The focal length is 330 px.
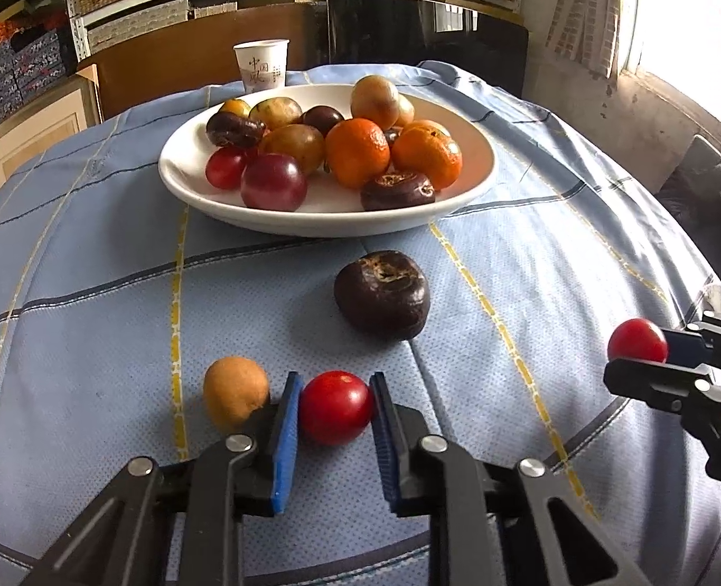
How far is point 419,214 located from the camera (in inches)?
6.12

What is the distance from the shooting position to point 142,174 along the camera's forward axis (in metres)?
0.239

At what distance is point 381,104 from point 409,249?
9.7 cm

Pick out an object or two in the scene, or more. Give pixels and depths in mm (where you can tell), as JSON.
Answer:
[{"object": "paper cup", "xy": [262, 64], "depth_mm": 323}, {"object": "red cherry tomato", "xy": [336, 407], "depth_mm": 104}, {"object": "white plate", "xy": [477, 183], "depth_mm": 193}, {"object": "small tan fruit", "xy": [235, 398], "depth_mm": 102}, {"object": "dark water chestnut", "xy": [382, 294]}]

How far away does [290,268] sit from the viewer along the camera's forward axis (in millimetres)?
173

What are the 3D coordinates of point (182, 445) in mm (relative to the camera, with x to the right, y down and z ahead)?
(-72, 63, 108)

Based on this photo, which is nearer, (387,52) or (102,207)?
(102,207)

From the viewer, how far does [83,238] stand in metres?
0.182

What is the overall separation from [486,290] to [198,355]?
15.4 cm

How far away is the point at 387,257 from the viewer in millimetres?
155

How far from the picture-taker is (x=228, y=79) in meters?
0.936

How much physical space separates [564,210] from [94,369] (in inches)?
14.14

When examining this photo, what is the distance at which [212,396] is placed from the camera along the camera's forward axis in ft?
0.331

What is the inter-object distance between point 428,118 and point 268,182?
0.202 metres

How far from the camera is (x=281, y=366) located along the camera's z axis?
0.445 ft

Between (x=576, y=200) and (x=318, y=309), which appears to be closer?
(x=318, y=309)

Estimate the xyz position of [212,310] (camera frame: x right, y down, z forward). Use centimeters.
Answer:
(-7.4, 0.9, 15.1)

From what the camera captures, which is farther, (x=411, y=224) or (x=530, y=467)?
(x=411, y=224)
